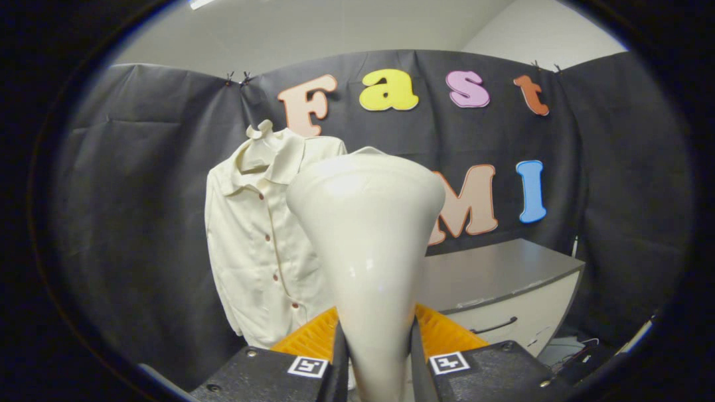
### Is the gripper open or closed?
Partly open, around a white object

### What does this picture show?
A gripper holds a glossy white object with a flared top, in front of a hanging cream shirt and a black backdrop with colorful letters.

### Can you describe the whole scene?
A wide-angle camera looks out over a gripper with orange-yellow fingers holding a smooth white object that widens toward its top. Behind it, a cream button-up shirt hangs in front of a black fabric backdrop decorated with colorful letters. A pale cabinet with a grey top and a dark handle stands on the right.

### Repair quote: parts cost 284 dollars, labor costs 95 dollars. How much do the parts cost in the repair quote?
The parts cost 284 dollars.

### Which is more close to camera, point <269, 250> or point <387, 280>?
point <387, 280>

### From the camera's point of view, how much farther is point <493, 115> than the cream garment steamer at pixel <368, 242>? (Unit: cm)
59.1 cm

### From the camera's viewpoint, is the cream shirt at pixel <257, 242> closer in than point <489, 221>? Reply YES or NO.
YES

